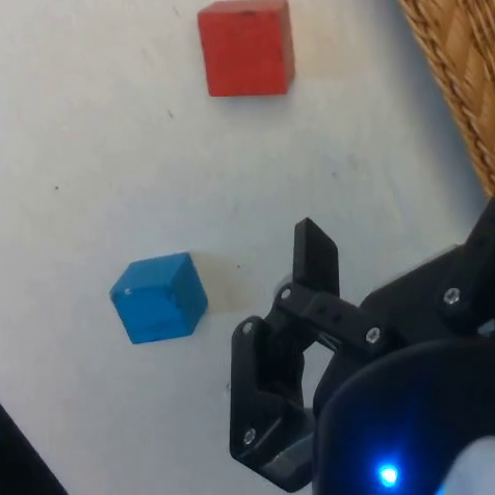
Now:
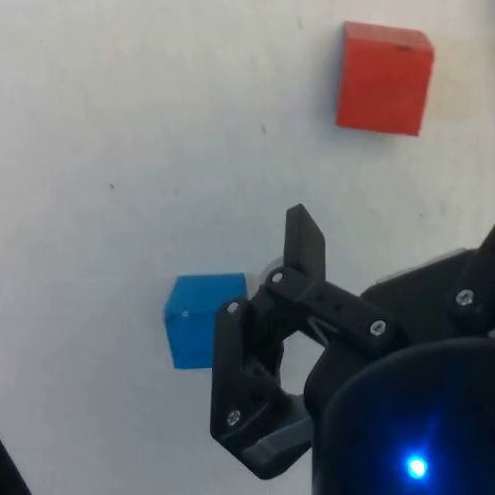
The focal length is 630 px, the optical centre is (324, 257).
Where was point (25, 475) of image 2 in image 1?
[49, 464]
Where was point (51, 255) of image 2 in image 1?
[22, 257]
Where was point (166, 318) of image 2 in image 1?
[113, 298]
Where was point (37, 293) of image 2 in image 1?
[19, 294]
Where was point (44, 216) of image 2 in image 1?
[8, 223]
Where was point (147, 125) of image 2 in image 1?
[71, 127]
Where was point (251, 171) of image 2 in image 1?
[169, 155]
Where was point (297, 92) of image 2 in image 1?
[190, 74]
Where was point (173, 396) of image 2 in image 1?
[155, 377]
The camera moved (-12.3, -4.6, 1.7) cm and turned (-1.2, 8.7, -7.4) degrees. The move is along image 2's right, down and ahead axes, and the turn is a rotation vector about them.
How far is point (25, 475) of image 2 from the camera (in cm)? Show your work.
In image 1: (49, 464)
Lens distortion: small
With the camera's turn undone = (49, 464) rotated by (1.2, -8.7, 7.4) degrees = (-98, 420)
Disparity in x = -98 − 25 = -123 px
Pixels from centre = -98 − 324 = -422 px
Depth = (focal length × move right − pixels from centre × move ahead) ÷ disparity = (630 × (-12.3) − (-422) × 1.7) ÷ (-123) = (-7749 − (-717.4)) ÷ (-123) = -7031.6 ÷ (-123) = 57.2 cm
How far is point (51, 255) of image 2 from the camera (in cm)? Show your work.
In image 1: (22, 257)
Lens distortion: small
With the camera's turn undone = (22, 257) rotated by (1.2, -8.7, 7.4) degrees = (-102, 194)
Disparity in x = -102 − 51 = -153 px
Pixels from centre = -102 − 324 = -426 px
Depth = (focal length × move right − pixels from centre × move ahead) ÷ disparity = (630 × (-12.3) − (-426) × 1.7) ÷ (-153) = (-7749 − (-724.2)) ÷ (-153) = -7024.8 ÷ (-153) = 45.9 cm
